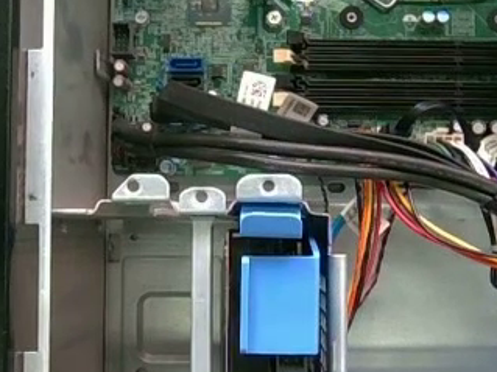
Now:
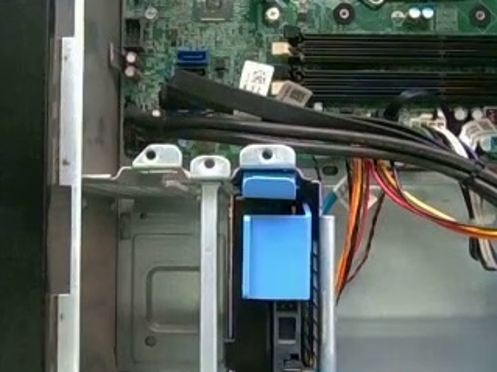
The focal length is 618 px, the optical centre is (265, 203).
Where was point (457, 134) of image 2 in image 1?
[475, 150]
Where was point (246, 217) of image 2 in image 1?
[245, 258]
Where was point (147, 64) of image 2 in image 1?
[137, 72]
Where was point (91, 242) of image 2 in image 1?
[74, 270]
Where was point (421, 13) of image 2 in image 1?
[435, 16]
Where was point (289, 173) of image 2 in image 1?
[293, 207]
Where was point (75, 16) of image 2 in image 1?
[44, 24]
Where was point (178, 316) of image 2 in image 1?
[172, 346]
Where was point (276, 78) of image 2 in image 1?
[278, 89]
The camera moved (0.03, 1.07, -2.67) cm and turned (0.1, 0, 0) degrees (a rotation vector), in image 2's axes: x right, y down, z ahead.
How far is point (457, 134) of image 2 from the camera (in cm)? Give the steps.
Match in image 1: (475, 150)
Lens distortion: small
With the camera's turn undone = (475, 150) rotated by (-0.1, 0, 0) degrees = (475, 151)
Shift in x = 475 - 457 = 18 px
Pixels from centre = 475 - 265 = 210 px
Depth = (focal length * move right - pixels from centre * move ahead) / shift = (618 * 0.03 - 210 * (-2.67)) / 18 = (18.54 - (-560.7)) / 18 = 579.24 / 18 = 32.2 cm
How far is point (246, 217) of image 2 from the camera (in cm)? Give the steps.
Match in image 1: (245, 258)
Lens distortion: small
With the camera's turn undone = (245, 258) rotated by (-0.1, 0, 0) degrees = (245, 259)
Shift in y = 259 - 217 = 42 px
Pixels from centre = 259 - 203 = 56 px
Depth = (focal length * move down - pixels from centre * move ahead) / shift = (618 * 1.07 - 56 * (-2.67)) / 42 = (661.26 - (-149.52)) / 42 = 810.78 / 42 = 19.3 cm
